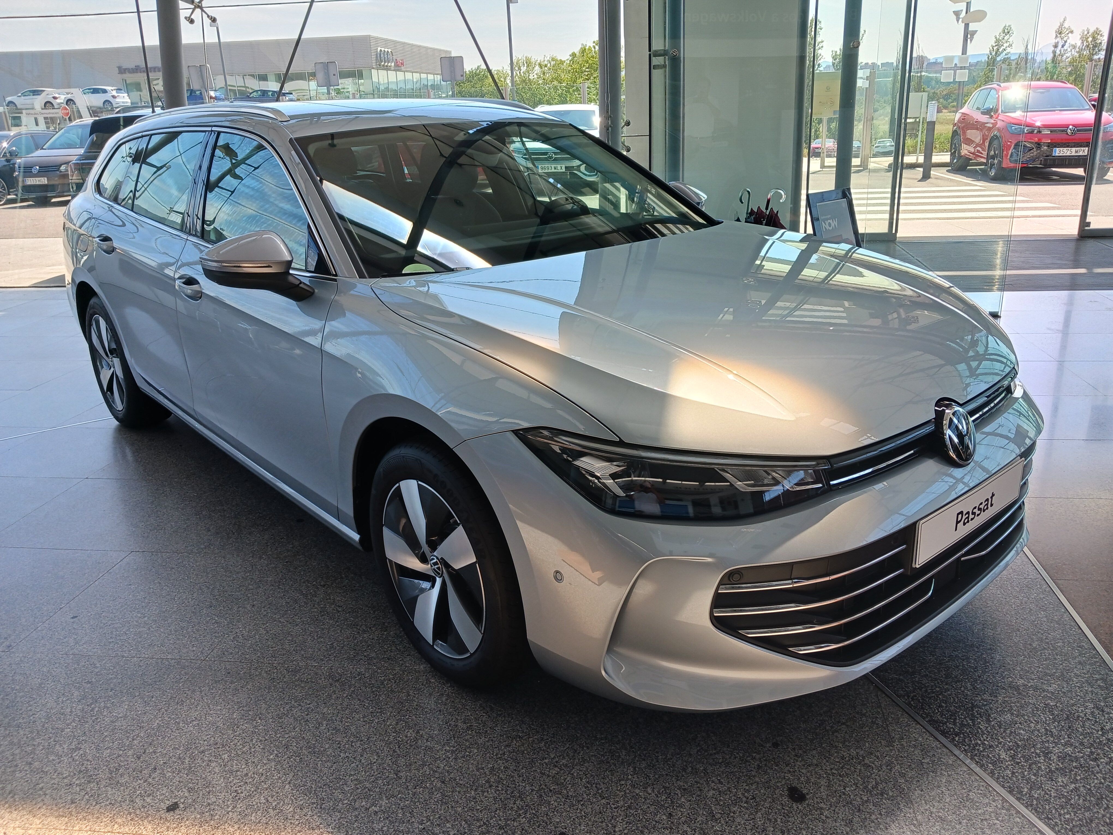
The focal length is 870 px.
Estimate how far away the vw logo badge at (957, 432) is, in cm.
200.3
